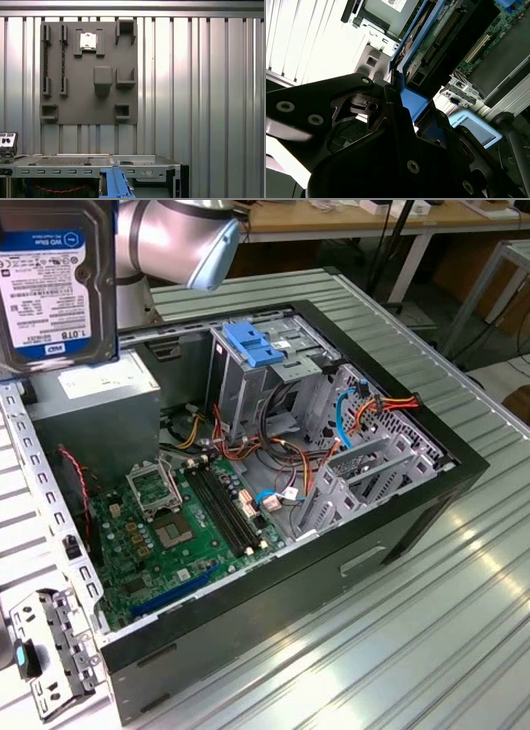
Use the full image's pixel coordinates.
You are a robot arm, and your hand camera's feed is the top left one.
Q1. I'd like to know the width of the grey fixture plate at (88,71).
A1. Approx. 20.0 centimeters

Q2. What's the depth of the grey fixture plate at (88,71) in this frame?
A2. Approx. 49.1 centimeters

